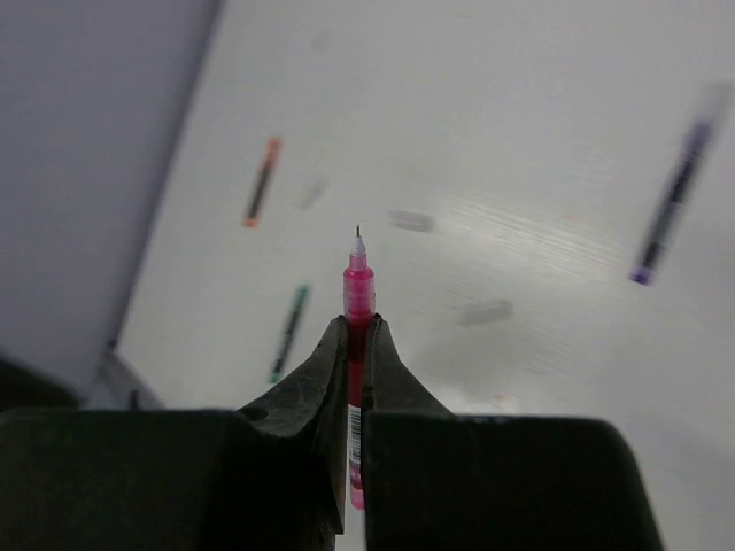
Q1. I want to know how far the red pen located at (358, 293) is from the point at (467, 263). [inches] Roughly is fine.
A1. 11 inches

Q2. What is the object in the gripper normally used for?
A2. It is normally used for writing or drawing.

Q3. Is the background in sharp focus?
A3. No, it's blurry

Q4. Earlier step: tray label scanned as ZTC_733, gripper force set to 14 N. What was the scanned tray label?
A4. ZTC_733

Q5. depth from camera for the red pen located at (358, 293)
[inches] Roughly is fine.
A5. 5 inches

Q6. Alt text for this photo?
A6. A robot gripper holds a pink pen above a white table with other pens scattered on it.

